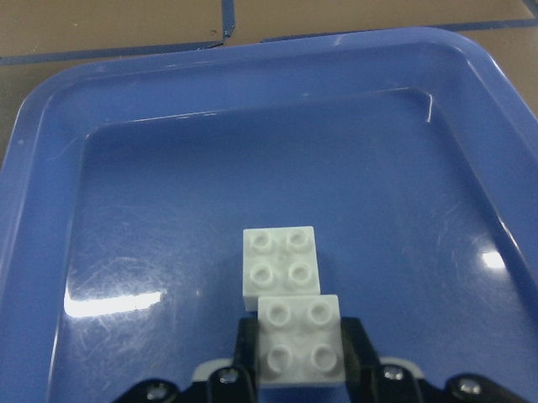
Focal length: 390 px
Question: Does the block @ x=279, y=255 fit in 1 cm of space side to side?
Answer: No.

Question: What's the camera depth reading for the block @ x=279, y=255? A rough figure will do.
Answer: Close to 17 cm.

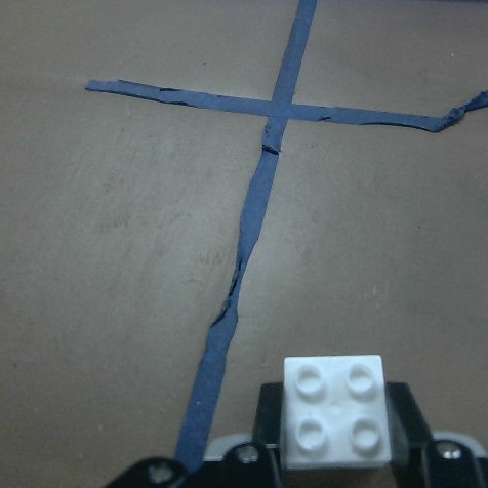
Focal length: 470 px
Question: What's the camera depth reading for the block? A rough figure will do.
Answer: Close to 14 cm.

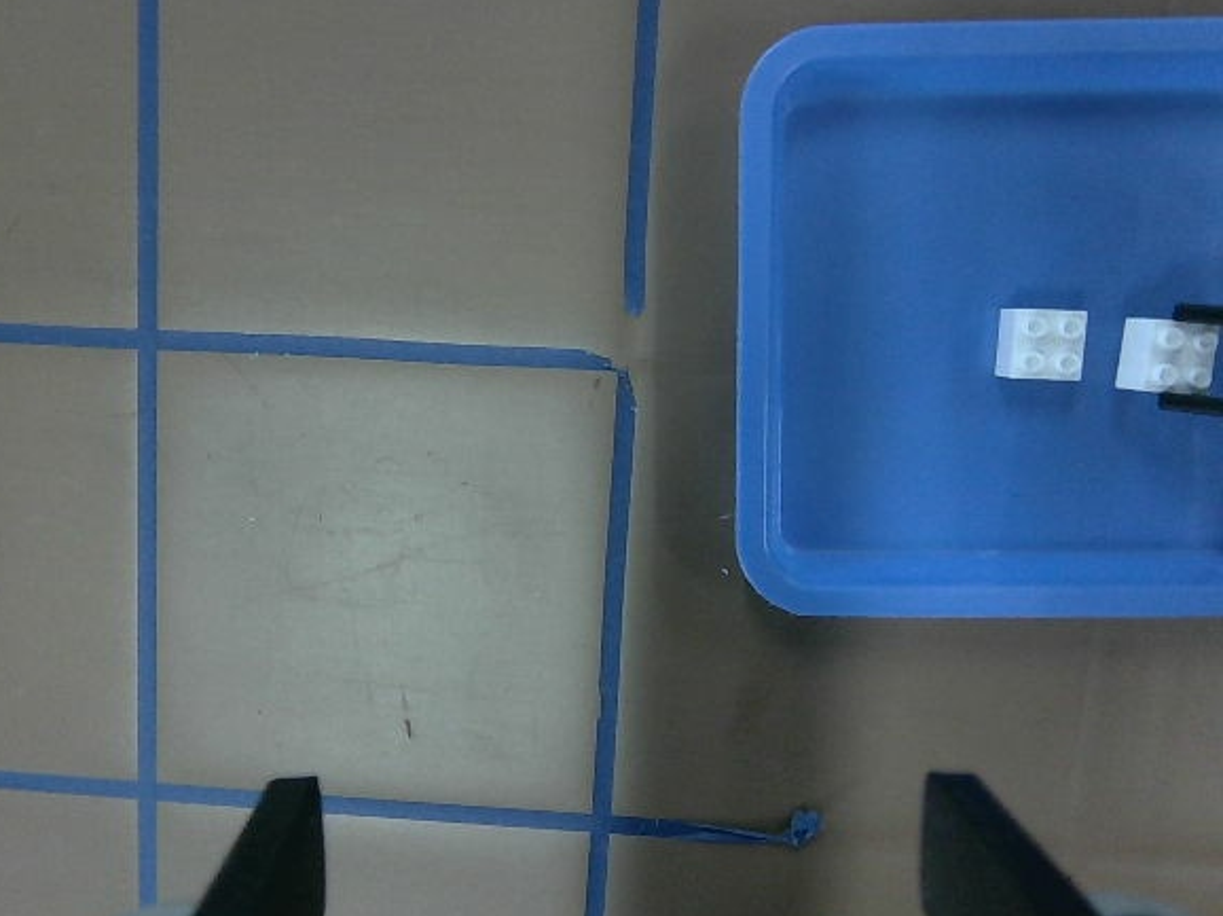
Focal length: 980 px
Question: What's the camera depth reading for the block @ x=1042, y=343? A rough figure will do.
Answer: Close to 45 cm.

